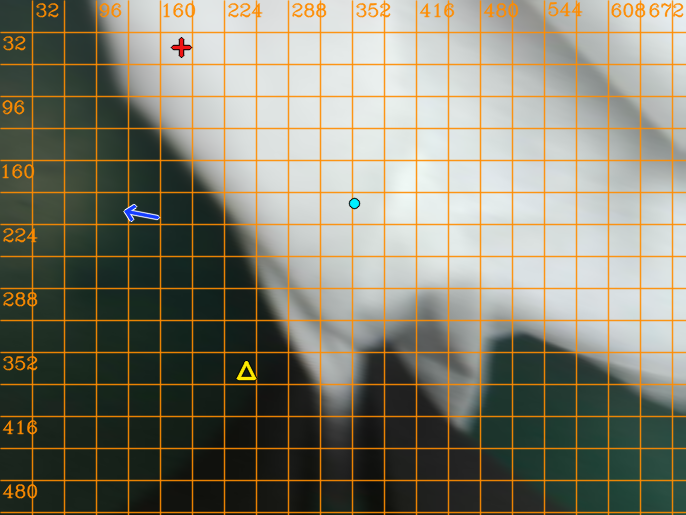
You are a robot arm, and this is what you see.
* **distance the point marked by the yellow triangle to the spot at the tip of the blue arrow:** 3.9 centimeters
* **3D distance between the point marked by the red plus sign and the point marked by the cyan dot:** 3.9 centimeters
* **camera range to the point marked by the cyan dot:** 10.3 centimeters
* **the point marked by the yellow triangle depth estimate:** 11.6 centimeters
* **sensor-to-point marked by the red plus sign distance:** 9.1 centimeters
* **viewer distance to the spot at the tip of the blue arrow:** 10.3 centimeters
